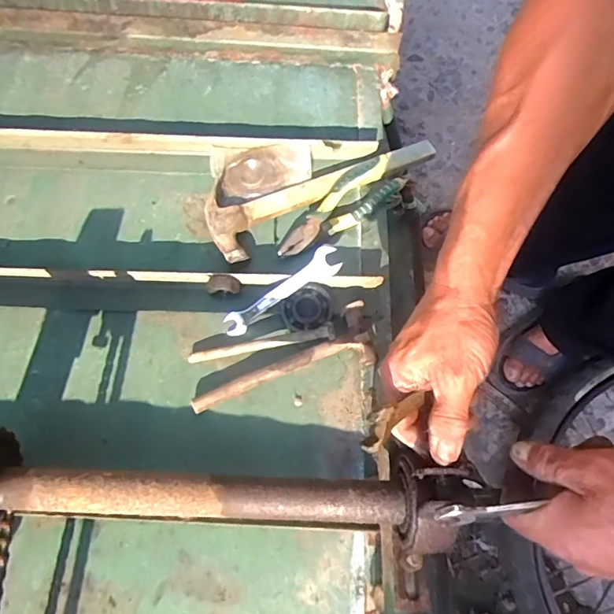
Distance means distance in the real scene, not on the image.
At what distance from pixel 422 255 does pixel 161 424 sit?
2.036 ft

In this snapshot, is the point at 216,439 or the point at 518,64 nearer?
the point at 518,64

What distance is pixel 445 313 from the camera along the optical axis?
0.318 meters

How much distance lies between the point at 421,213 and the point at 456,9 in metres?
0.495

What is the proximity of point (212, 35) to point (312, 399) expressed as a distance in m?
0.583

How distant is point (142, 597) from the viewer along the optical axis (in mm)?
438

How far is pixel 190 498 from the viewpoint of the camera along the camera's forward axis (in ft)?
1.114

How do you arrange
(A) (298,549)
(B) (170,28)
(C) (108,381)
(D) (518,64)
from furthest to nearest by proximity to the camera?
1. (B) (170,28)
2. (C) (108,381)
3. (A) (298,549)
4. (D) (518,64)

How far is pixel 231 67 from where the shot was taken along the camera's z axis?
2.357 ft

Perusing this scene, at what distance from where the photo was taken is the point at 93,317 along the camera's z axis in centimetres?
55.2

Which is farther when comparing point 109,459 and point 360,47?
point 360,47

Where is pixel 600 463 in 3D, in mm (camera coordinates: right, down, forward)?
(170, 91, 276)

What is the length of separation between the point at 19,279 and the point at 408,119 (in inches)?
31.37

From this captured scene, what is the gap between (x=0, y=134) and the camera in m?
0.626

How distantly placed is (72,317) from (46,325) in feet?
0.098

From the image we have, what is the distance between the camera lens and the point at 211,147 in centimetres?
64.2

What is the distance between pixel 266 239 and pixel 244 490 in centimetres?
34.5

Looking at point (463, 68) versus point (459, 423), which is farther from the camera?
point (463, 68)

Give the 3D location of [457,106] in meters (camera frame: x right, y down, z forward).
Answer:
(0.322, -0.428, 1.015)

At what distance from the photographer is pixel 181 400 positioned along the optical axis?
520mm

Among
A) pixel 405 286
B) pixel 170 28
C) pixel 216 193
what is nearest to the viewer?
pixel 216 193

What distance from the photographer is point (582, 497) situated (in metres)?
0.277

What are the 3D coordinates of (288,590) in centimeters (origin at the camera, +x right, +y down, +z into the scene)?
(-1.7, 26.7, 44.8)
